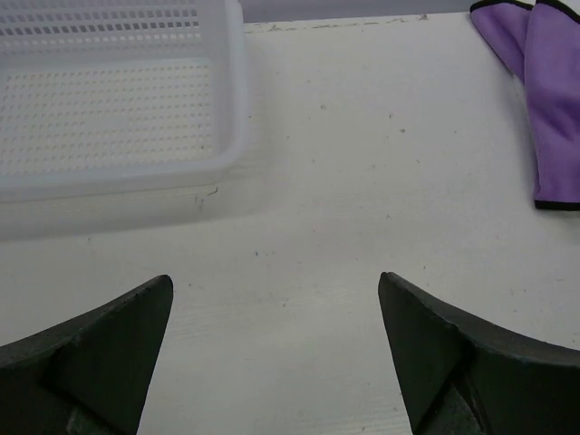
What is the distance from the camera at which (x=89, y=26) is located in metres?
0.460

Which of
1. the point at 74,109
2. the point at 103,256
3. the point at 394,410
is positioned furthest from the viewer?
the point at 74,109

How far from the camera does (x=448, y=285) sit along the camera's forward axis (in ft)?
1.281

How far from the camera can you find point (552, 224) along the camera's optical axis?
0.425m

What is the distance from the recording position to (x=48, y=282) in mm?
365

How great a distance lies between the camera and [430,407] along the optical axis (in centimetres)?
9.8

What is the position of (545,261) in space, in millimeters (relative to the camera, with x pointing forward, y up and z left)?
(407, -48, -291)

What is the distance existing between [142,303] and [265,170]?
322 millimetres

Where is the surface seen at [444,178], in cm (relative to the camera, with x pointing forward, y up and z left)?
(43.8, 5.3, -18.5)

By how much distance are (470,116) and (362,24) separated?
0.694 feet

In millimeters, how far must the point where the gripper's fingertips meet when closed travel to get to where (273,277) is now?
237

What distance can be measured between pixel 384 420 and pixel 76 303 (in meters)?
0.330

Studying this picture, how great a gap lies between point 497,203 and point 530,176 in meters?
0.066

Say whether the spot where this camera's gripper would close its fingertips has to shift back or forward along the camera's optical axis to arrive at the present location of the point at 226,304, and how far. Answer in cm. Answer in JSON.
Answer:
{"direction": "forward", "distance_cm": 22.0}

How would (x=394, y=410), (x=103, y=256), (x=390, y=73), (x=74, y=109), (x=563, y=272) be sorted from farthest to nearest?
(x=390, y=73), (x=74, y=109), (x=563, y=272), (x=103, y=256), (x=394, y=410)

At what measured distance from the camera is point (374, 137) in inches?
17.83

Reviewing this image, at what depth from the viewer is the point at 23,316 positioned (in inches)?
13.82

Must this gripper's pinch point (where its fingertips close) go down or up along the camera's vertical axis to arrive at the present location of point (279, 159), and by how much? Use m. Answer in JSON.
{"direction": "up", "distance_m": 0.100}

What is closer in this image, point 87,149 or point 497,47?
point 87,149

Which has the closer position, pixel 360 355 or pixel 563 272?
pixel 360 355

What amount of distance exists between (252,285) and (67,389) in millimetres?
301

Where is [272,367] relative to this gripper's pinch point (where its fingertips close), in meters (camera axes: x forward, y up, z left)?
(0.201, -0.121, 0.015)

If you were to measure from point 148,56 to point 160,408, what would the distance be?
16.96 inches

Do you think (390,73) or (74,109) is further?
(390,73)

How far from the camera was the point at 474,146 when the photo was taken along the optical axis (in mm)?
458

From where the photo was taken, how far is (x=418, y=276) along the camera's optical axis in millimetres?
392

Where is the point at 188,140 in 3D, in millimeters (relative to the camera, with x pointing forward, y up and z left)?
(433, 99, 132)
